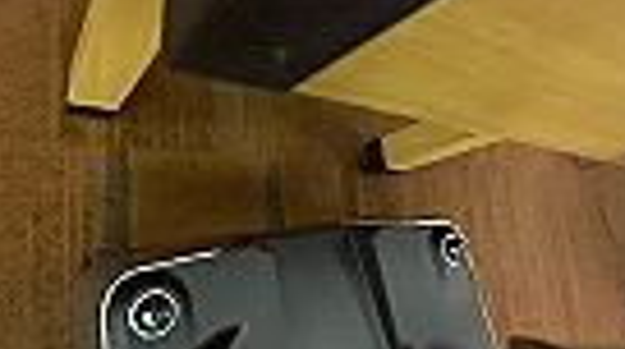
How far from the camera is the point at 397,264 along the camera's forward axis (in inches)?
28.27

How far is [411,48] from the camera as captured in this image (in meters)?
0.145

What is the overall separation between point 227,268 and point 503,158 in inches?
47.32

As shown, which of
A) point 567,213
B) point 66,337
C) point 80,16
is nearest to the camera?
point 66,337

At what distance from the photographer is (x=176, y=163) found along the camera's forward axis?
82.5 centimetres

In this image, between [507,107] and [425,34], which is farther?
[507,107]

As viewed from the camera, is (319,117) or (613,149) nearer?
(613,149)

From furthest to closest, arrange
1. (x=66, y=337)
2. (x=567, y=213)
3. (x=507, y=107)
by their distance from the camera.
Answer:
(x=567, y=213), (x=66, y=337), (x=507, y=107)

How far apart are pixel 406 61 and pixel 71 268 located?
725 mm

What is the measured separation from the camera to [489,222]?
1.350m

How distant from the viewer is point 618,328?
5.509 feet

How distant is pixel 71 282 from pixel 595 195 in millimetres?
1928

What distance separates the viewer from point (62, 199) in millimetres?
706

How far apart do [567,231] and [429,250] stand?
44.45 inches

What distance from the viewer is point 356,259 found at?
717 mm

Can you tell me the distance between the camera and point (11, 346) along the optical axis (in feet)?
2.090

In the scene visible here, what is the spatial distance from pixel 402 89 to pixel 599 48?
0.071 metres

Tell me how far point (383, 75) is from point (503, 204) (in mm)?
1390

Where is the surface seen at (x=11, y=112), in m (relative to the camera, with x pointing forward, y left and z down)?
(0.688, 0.507, -0.105)

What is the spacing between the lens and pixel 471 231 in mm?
1290

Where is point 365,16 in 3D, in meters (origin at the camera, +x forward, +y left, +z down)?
(0.118, -0.015, -0.045)

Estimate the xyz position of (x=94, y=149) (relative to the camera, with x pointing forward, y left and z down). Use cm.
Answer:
(74.6, 39.6, -4.6)

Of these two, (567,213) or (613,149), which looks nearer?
(613,149)
